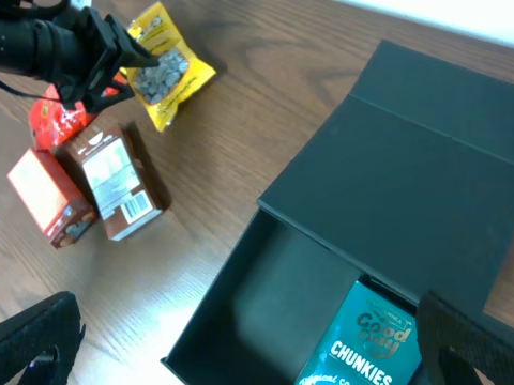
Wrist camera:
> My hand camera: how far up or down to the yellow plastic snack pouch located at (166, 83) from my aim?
0.9 cm up
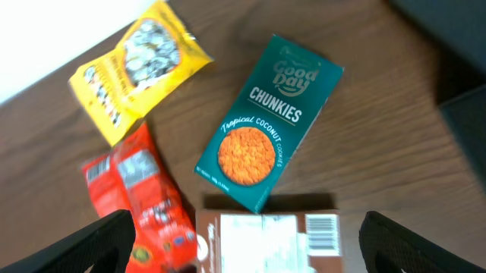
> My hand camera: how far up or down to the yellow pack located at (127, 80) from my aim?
0.5 cm up
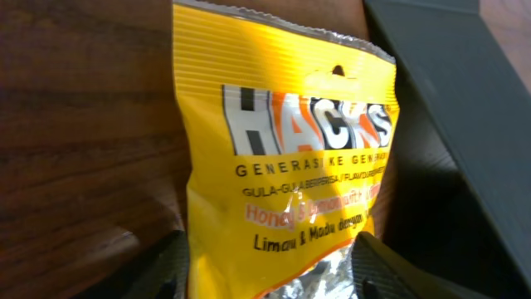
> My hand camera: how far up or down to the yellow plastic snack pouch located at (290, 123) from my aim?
4.1 cm up
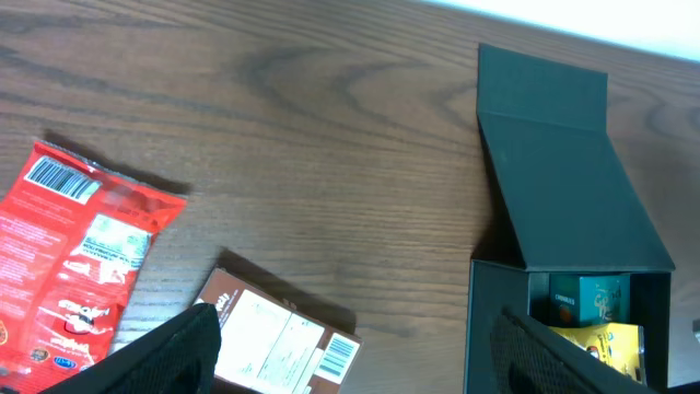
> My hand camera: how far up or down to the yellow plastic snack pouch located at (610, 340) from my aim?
22.2 cm down
